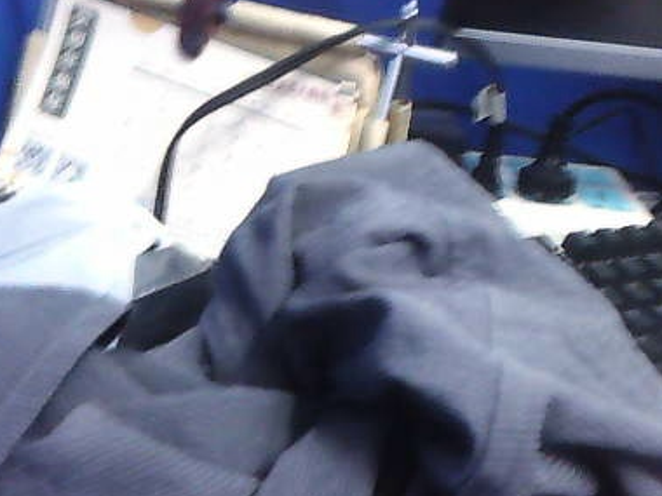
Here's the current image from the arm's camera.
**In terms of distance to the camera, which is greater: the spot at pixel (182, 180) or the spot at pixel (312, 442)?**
the spot at pixel (182, 180)

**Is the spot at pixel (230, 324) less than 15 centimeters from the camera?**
no

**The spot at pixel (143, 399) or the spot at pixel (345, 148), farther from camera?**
the spot at pixel (345, 148)

